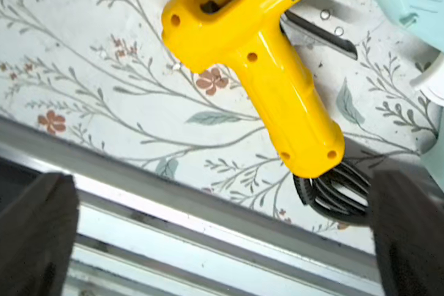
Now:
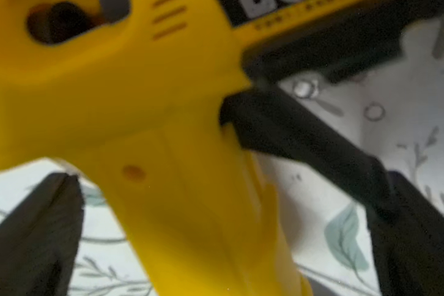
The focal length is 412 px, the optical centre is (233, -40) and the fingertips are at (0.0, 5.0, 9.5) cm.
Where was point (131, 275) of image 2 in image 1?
[244, 163]
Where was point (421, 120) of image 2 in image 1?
[360, 28]
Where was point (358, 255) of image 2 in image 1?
[357, 114]
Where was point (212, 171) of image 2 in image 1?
[281, 48]
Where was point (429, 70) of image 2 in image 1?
[355, 4]
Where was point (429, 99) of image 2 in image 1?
[360, 18]
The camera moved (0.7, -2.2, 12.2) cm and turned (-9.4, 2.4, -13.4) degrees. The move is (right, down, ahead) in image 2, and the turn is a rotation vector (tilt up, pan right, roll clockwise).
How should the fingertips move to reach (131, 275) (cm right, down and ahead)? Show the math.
Match in image 1: (244, 163)
Lens distortion: small
With the camera's turn undone = (244, 163) rotated by (9.4, -2.4, 13.4) degrees = (190, 81)
Parallax in y = 81 - 275 = -194 px
Pixels from centre = 81 - (-40) = 121 px
Depth = (focal length · move down - pixels from centre · move ahead) / parallax = (412 · (-2.2) - 121 · 12.2) / (-194) = (-906.4 - 1476.2) / (-194) = -2382.6 / (-194) = 12.3 cm
Right of the camera ≈ -3.0 cm
Down from the camera ≈ 8.8 cm
From the fingertips = (right, down, depth) - fingertips = (-3.0, 8.8, 12.3) - (0.0, 5.0, 9.5) = (-3.0, 3.8, 2.8) cm
Would closing now pinch that exact spot? no
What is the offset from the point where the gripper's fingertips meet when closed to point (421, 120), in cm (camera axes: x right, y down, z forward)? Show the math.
Match in image 1: (360, 28)
Lens distortion: small
With the camera's turn undone = (360, 28) rotated by (9.4, -2.4, 13.4) degrees = (328, -15)
Parallax in y = -15 - 120 = -135 px
Pixels from centre = -15 - (-40) = 25 px
Depth = (focal length · move down - pixels from centre · move ahead) / parallax = (412 · (-2.2) - 25 · 12.2) / (-135) = (-906.4 - 305) / (-135) = -1211.4 / (-135) = 9.0 cm
Right of the camera ≈ 4.1 cm
Down from the camera ≈ 3.3 cm
From the fingertips = (right, down, depth) - fingertips = (4.1, 3.3, 9.0) - (0.0, 5.0, 9.5) = (4.1, -1.7, -0.5) cm
Would closing now pinch that exact spot? no
